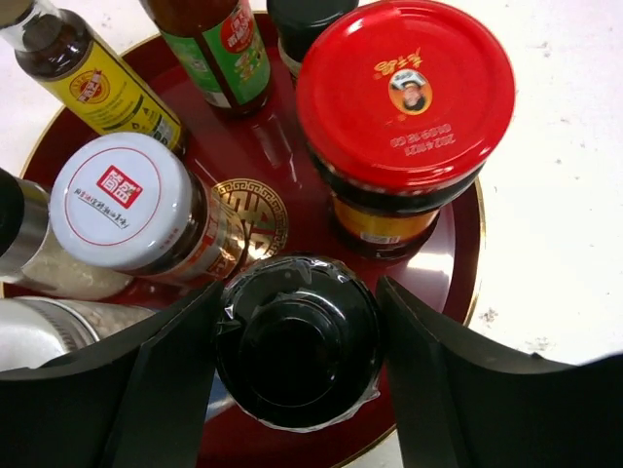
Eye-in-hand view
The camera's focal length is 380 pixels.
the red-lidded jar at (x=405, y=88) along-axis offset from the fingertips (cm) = 2.7
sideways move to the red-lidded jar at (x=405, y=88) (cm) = 3.3 right
